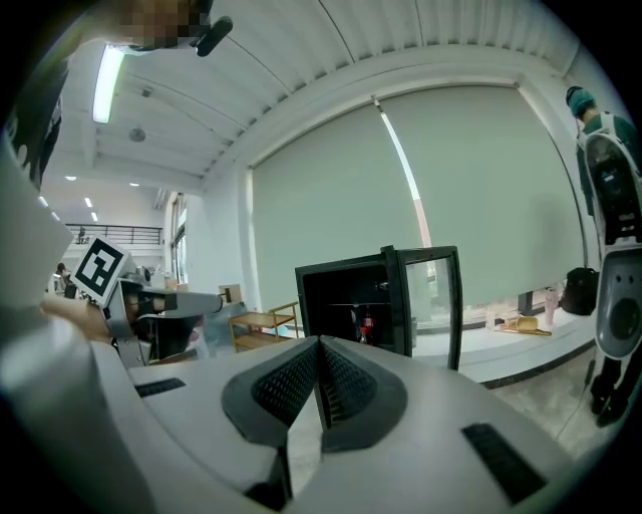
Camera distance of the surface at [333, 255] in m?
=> 1.30
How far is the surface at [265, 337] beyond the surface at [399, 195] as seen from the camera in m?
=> 0.28
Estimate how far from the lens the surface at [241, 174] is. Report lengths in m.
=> 1.73
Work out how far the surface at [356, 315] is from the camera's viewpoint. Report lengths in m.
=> 0.73
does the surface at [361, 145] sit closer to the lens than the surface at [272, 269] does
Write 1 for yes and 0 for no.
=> 1
